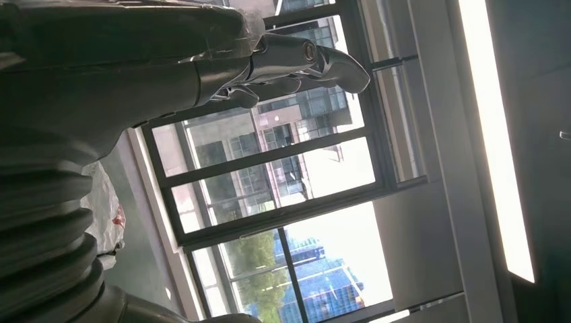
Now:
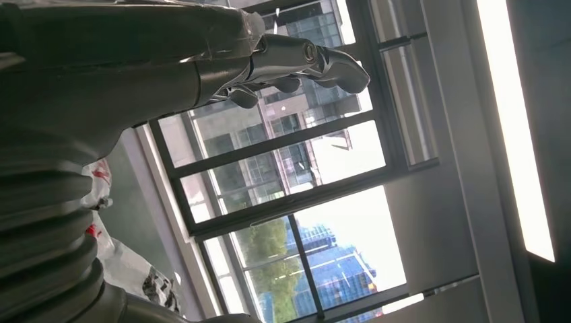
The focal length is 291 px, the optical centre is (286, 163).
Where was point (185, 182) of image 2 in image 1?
[176, 191]
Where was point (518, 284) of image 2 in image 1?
[500, 302]
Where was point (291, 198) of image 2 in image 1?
[281, 211]
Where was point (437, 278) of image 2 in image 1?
[422, 295]
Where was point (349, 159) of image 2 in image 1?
[340, 172]
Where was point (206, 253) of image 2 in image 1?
[194, 263]
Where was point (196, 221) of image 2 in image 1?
[186, 231]
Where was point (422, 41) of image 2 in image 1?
[413, 63]
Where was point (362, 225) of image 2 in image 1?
[351, 239]
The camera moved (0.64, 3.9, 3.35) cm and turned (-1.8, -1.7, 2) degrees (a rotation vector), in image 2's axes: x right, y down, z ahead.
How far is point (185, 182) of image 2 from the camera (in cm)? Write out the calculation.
Match in image 1: (176, 191)
Lens distortion: small
Corrected for the turn = (176, 191) rotated by (1.8, 1.7, -2) degrees = (187, 185)
Shift in y = 185 − 182 = 3 px, too small to triangulate
Depth by eye ≈ 281.6 cm
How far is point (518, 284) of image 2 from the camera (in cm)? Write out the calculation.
Match in image 1: (500, 302)
Lens distortion: small
Corrected for the turn = (500, 302) rotated by (1.8, 1.7, -2) degrees = (515, 286)
Shift in x = 515 − 518 = -3 px, too small to triangulate
Depth by eye ≈ 263.6 cm
